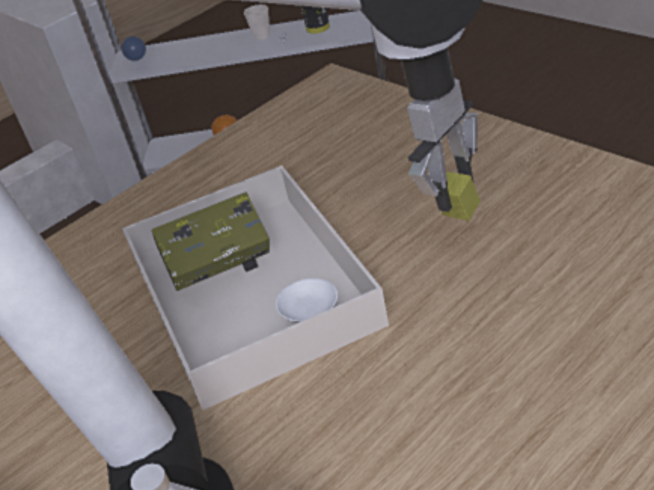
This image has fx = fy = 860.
1. Order the bowl at (306,299) and the block at (461,196) by distance to the camera: which is closest?
A) the block
B) the bowl
A
2. quick check: pixel (107,377) or pixel (199,252) closer to cam?
A) pixel (107,377)
B) pixel (199,252)
A
3. How much distance separates the camera from pixel (306,252)?
A) 1.5 metres
B) 0.4 metres
C) 2.8 metres
D) 0.8 metres
A
4. I want to know how far pixel (323,189) is from the camera.
A) 3.2 metres
B) 4.5 metres
C) 1.6 metres
D) 2.3 metres
C
